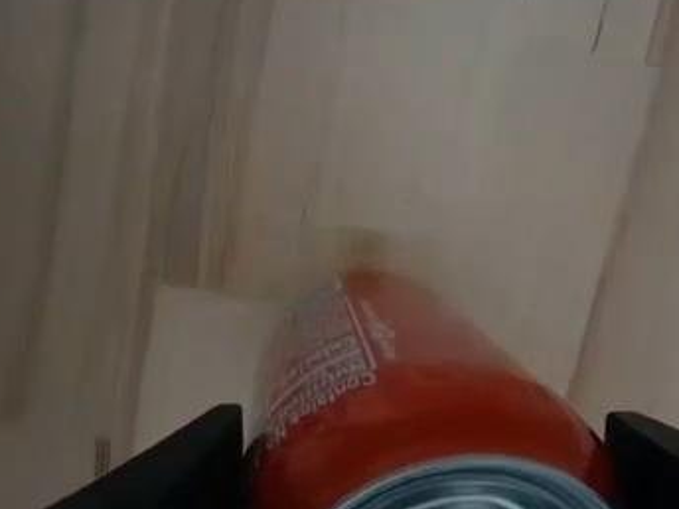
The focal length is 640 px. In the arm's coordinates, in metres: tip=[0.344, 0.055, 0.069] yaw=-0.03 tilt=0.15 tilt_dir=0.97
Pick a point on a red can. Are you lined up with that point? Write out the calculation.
Red can: pixel (419, 488)
Spot straight below the gripper: (442, 444)
Gap right in the picture: about -0.008 m
Gap up in the picture: about 0.006 m, ignoring height (the point only appears below the landing spot because of the viewpoint)
Picture right, in the arm's axes = (cos(yaw), sin(yaw)) = (cos(-0.03), sin(-0.03)) = (1.000, -0.030)
Picture up, in the arm's axes = (-sin(yaw), cos(yaw)) = (0.030, 1.000)
Move = gap right * picture right + gap up * picture up = -0.008 * (1.000, -0.030) + 0.006 * (0.030, 1.000) = (-0.008, 0.006) m
Goal = tip + move = (0.344, 0.055) + (-0.008, 0.006) = (0.336, 0.061) m
Length of the move = sqrt((-0.008)^2 + 0.006^2) = 0.010 m
Lined up (within 0.02 m)? 0.010 < 0.02, so yes
